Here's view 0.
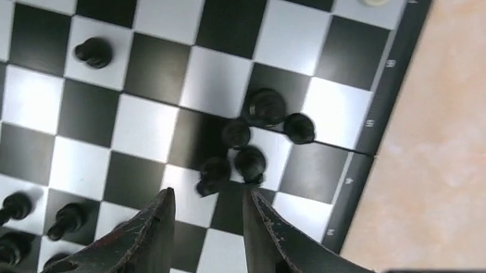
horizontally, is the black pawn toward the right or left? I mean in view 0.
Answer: left
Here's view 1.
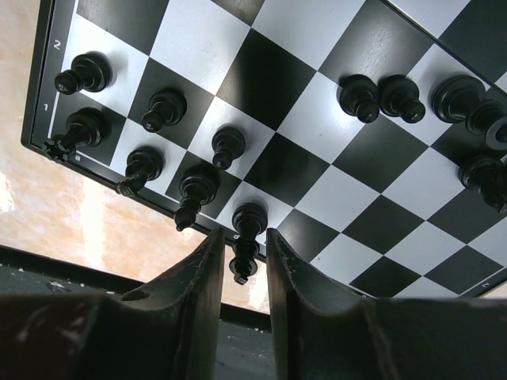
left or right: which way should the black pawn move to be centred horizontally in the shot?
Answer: right
